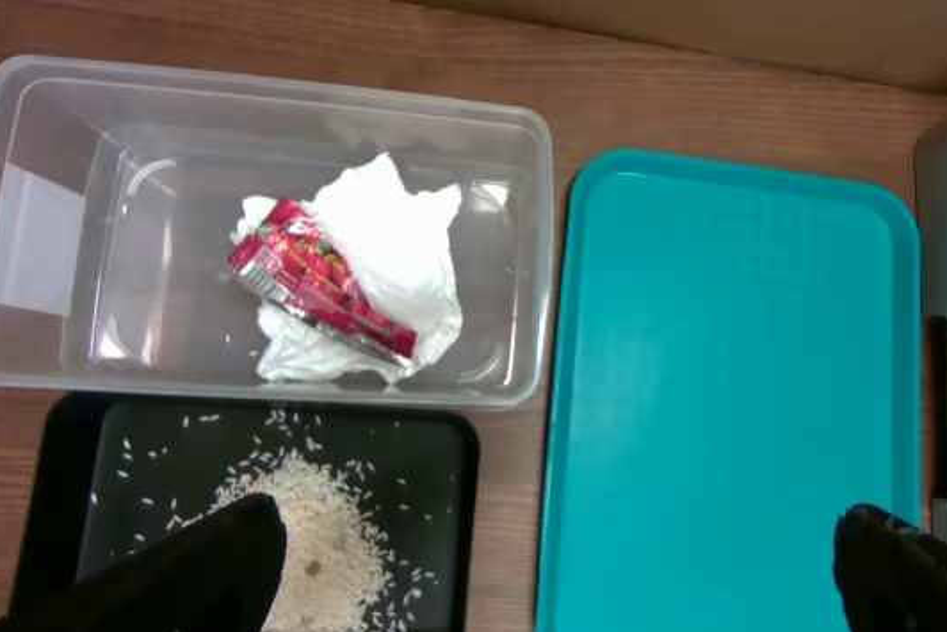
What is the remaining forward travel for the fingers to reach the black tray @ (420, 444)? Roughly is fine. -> About 27 cm
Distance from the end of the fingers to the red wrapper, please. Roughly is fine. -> About 34 cm
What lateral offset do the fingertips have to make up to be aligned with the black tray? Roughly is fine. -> 10 cm to the left
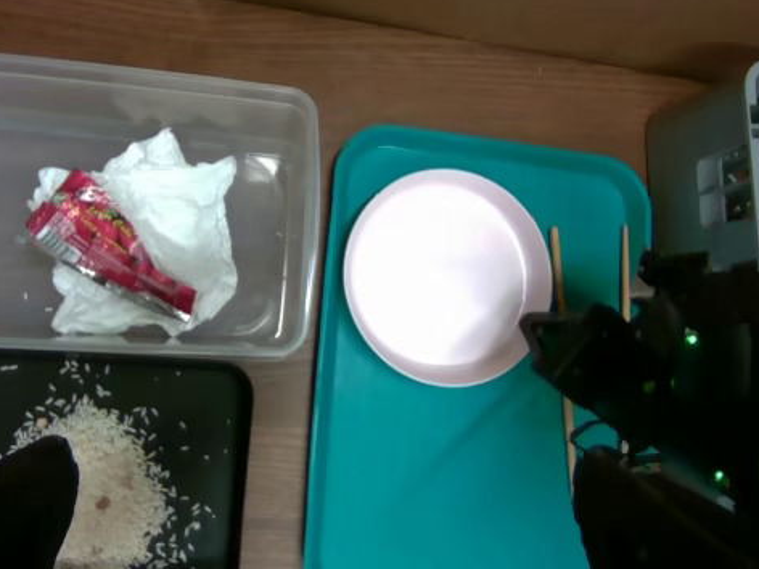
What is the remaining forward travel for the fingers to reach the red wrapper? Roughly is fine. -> About 29 cm
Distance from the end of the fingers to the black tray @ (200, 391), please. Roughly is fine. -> About 35 cm
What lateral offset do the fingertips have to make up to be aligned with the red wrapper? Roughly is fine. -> 18 cm to the left
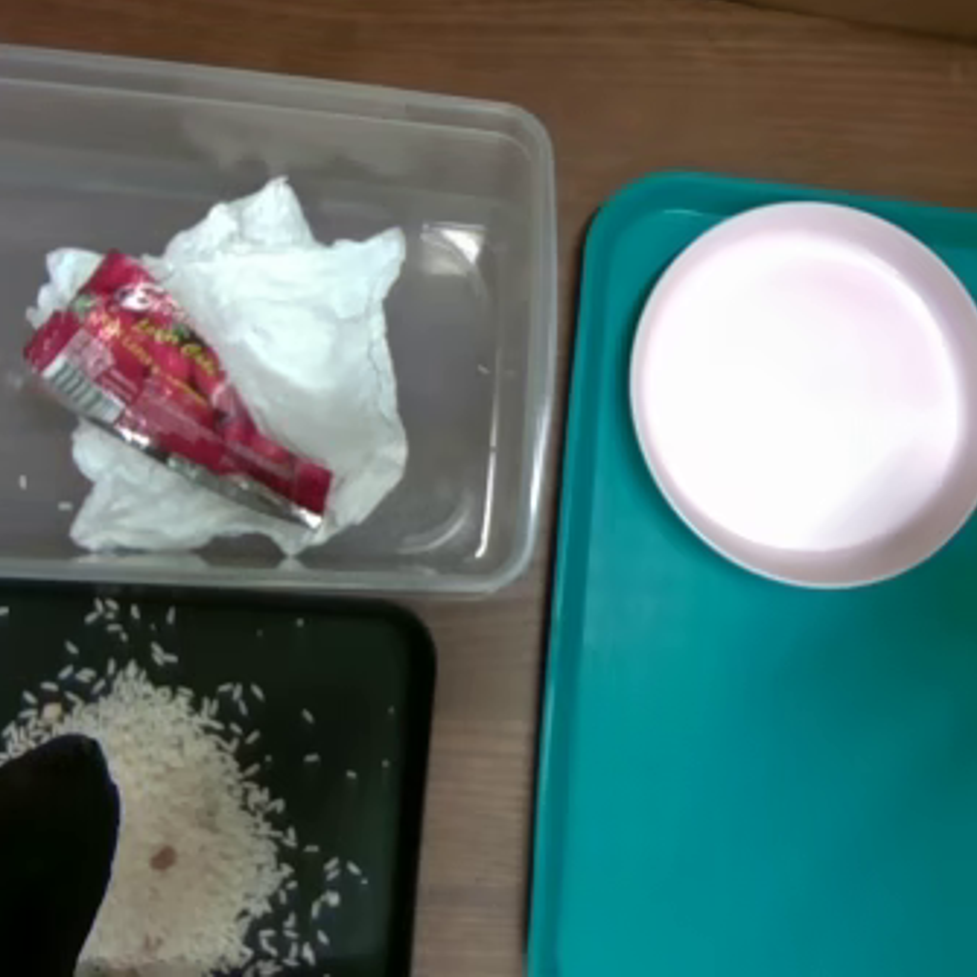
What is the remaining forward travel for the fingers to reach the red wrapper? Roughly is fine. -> About 29 cm
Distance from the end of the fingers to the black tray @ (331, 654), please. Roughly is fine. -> About 35 cm
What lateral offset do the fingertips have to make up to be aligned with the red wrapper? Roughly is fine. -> 18 cm to the left
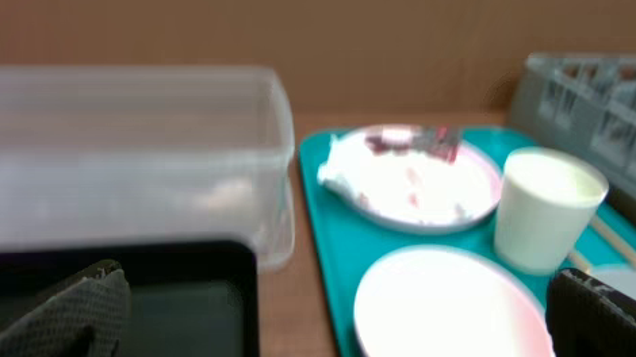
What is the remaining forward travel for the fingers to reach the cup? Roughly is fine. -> About 21 cm
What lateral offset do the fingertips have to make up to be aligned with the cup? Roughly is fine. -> 15 cm to the right
